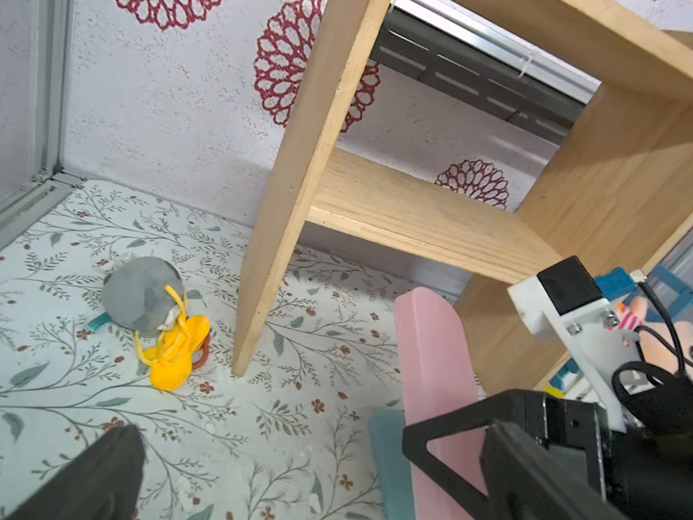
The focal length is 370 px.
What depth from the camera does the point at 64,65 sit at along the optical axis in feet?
1.709

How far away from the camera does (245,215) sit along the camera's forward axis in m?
0.719

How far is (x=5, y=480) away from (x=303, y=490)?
230mm

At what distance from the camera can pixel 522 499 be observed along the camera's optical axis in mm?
75

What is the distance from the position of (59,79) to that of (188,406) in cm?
49.2

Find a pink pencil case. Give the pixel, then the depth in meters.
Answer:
(429,353), 0.268 meters

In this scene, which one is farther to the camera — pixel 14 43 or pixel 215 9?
pixel 215 9

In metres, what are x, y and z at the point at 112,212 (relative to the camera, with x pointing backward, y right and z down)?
(-0.524, -0.345, -0.065)

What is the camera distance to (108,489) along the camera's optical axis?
8.3cm

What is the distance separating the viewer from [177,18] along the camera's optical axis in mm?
528

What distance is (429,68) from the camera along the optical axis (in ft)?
1.694

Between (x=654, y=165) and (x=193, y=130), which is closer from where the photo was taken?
(x=654, y=165)

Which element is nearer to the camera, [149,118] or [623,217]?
[623,217]

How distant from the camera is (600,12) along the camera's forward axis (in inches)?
10.60

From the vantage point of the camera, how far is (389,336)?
58.3 centimetres

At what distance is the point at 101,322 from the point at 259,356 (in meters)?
0.174

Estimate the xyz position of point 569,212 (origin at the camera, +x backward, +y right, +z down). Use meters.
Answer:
(-0.528, 0.302, -0.062)

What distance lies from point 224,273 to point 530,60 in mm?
563

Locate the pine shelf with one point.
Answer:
[566,47]
